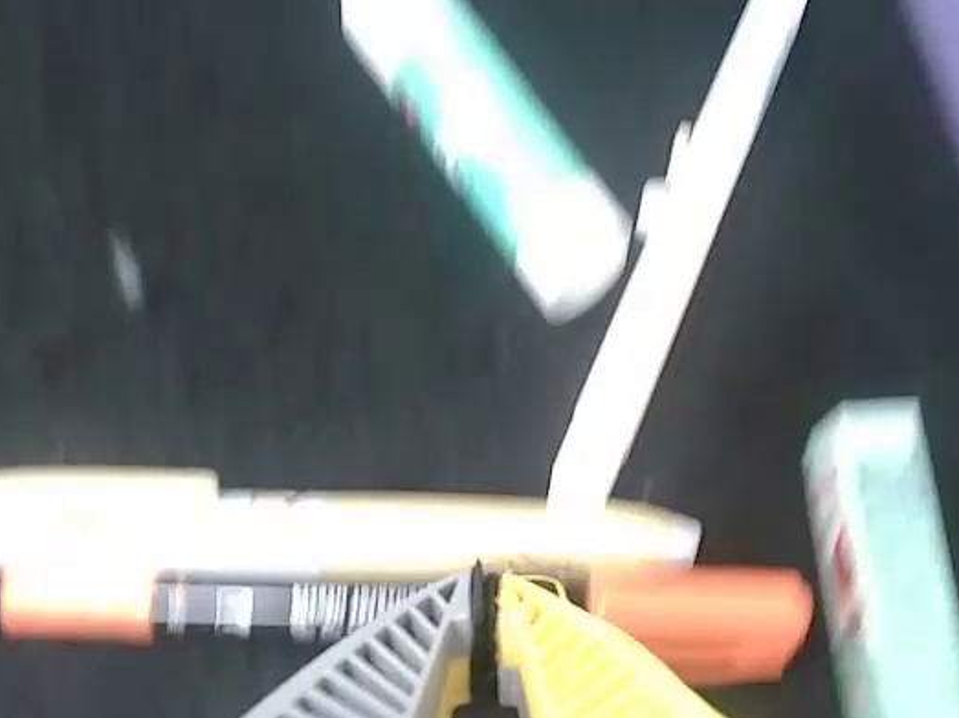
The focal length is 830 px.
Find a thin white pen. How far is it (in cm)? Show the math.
Pixel: (666, 271)
Edge pixels: (637, 237), (704, 263)
Span in pixels = √((704 − 637)² + (263 − 237)²) = 72 px
Actual span ≈ 1.5 cm
Distance = focal length × actual span / span in pixels = 830 × 1.5 / 72 = 17.3 cm
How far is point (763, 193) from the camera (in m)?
0.186
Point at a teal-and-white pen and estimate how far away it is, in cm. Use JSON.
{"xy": [494, 145], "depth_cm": 17.6}
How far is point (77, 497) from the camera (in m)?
0.148
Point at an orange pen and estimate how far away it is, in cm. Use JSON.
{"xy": [694, 610], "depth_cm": 14.7}
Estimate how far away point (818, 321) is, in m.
0.179
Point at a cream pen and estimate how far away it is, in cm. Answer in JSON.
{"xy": [329, 528], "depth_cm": 14.7}
